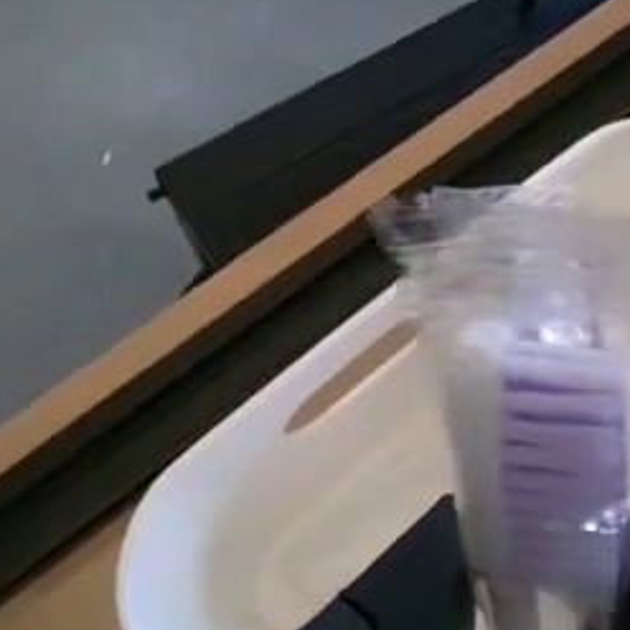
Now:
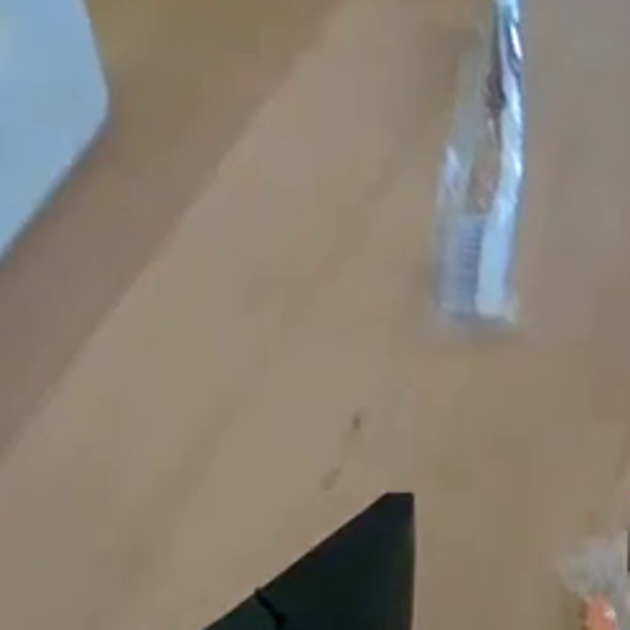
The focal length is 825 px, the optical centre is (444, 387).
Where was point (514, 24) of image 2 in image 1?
out of view
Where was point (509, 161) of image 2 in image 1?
out of view
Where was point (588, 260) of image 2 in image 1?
out of view
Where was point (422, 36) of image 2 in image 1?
out of view
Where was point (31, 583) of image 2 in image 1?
out of view
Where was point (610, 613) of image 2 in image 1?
out of view
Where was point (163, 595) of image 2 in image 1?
out of view
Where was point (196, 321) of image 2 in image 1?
out of view
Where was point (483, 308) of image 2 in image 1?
out of view
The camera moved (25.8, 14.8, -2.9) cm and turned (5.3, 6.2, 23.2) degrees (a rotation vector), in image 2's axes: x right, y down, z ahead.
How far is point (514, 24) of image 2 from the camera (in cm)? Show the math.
In image 1: out of view, so can't triangulate
Depth ≈ 26.0 cm
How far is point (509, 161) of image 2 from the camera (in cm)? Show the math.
In image 1: out of view, so can't triangulate
Depth ≈ 23.9 cm
